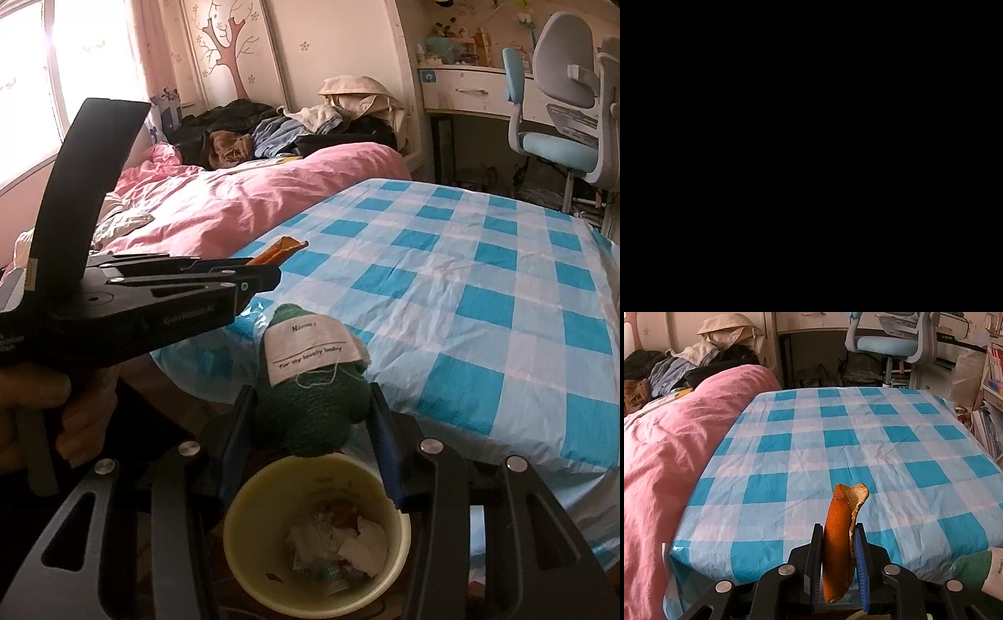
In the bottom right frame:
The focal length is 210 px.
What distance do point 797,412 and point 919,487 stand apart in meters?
0.295

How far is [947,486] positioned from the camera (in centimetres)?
23.3

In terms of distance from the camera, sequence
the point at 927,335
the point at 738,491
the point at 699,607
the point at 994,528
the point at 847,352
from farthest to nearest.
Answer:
the point at 847,352 → the point at 927,335 → the point at 738,491 → the point at 994,528 → the point at 699,607

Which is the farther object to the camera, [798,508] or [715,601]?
[798,508]

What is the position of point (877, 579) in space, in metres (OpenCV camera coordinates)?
(0.025, 0.045, 0.071)

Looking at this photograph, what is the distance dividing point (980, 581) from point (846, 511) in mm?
85

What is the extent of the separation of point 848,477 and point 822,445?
84 mm

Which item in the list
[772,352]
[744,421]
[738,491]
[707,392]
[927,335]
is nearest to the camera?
[738,491]

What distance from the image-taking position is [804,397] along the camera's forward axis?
49.7cm

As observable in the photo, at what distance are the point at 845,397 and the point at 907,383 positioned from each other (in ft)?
3.431

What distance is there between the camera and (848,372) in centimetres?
140.2

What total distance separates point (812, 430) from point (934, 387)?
3.153 ft

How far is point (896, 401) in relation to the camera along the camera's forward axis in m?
0.460

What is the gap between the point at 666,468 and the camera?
25.7 cm

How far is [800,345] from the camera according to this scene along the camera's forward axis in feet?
4.692

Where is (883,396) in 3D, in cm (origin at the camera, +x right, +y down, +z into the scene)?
(17.0, -17.5, 47.8)

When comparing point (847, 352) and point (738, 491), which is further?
point (847, 352)

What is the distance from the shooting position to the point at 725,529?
0.687 feet

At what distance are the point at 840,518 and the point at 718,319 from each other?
1076mm

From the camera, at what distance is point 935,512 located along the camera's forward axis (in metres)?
0.204

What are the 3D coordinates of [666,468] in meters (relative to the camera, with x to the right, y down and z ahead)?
(-0.224, 0.000, 0.256)

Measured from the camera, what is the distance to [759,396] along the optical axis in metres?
0.525

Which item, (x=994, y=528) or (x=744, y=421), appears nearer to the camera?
(x=994, y=528)
